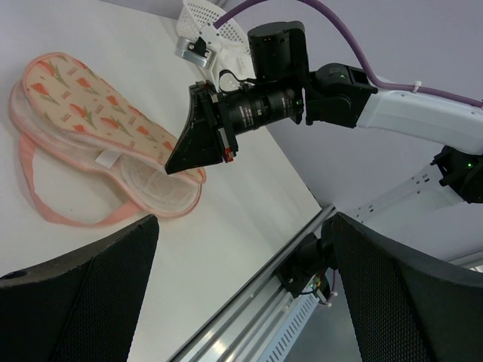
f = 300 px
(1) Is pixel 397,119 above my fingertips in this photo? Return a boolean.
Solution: true
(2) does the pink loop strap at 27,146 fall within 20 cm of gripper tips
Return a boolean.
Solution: false
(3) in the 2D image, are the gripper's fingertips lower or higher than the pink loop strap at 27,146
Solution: lower
